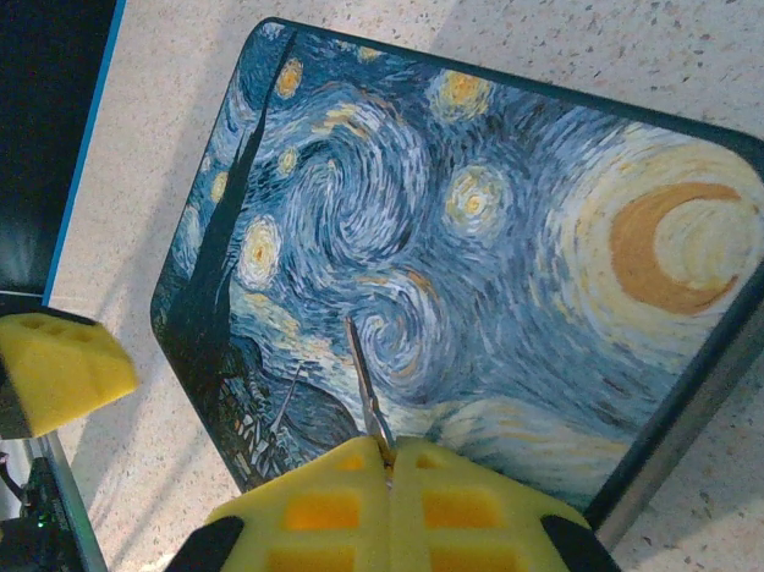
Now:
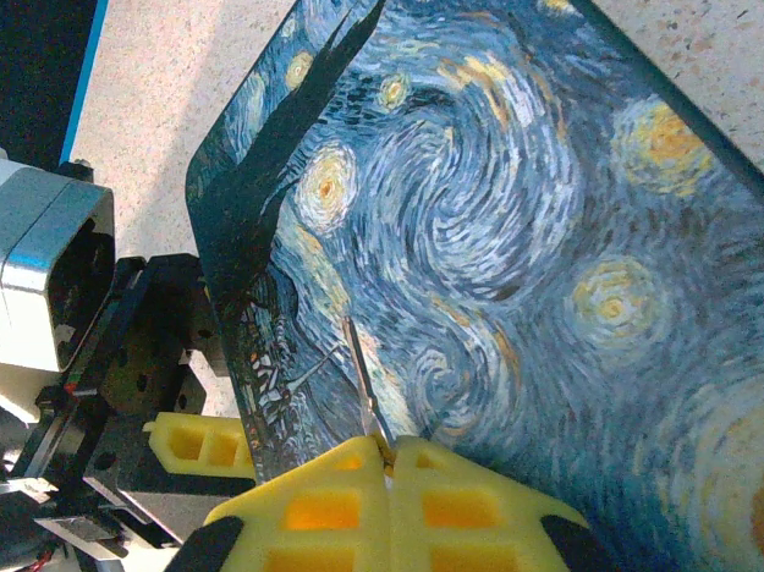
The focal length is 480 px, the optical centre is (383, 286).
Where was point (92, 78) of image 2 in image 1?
[95, 130]
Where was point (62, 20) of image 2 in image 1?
[70, 79]
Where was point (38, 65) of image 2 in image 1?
[48, 120]
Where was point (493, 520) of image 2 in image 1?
on the gripper
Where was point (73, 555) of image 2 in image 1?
out of view
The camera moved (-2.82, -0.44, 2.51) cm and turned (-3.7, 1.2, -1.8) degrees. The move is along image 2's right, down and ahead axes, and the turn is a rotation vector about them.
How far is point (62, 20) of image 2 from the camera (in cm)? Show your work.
Match in image 1: (70, 79)
Lens distortion: small
Without the rotation = (70, 79) rotated by (3.7, -1.2, 1.8) degrees = (53, 27)
Shift in x = 53 - 62 = -9 px, too small to triangulate
Depth ≈ 54.8 cm
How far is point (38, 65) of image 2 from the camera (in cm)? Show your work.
Match in image 1: (48, 120)
Lens distortion: small
Without the rotation = (48, 120) rotated by (3.7, -1.2, 1.8) degrees = (30, 70)
Shift in x = 30 - 38 = -8 px, too small to triangulate
Depth ≈ 55.0 cm
